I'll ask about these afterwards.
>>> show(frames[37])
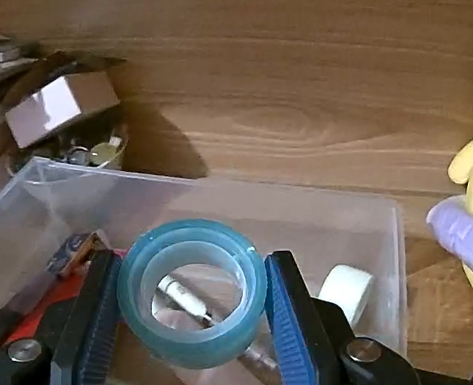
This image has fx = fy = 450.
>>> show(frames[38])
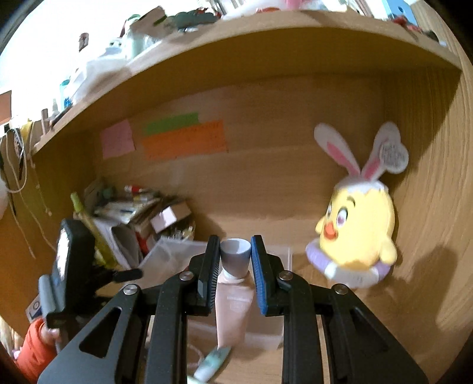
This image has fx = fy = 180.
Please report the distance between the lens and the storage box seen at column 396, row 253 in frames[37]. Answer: ~234 millimeters
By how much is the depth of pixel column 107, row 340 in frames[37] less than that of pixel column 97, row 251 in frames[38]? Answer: 267 millimeters
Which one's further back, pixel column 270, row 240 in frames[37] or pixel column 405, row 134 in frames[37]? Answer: Pixel column 405, row 134 in frames[37]
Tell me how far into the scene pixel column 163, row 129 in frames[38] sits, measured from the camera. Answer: ~365 millimeters
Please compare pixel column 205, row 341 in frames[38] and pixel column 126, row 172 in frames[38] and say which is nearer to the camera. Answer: Pixel column 205, row 341 in frames[38]
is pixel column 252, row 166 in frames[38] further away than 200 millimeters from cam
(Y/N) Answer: Y
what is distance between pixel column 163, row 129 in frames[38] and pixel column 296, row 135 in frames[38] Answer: ~279 millimeters
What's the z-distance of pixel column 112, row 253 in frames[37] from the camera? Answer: ~115 millimeters
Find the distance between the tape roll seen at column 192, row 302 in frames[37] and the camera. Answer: ~284 millimeters
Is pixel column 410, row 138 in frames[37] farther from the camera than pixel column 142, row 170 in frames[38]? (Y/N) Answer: N
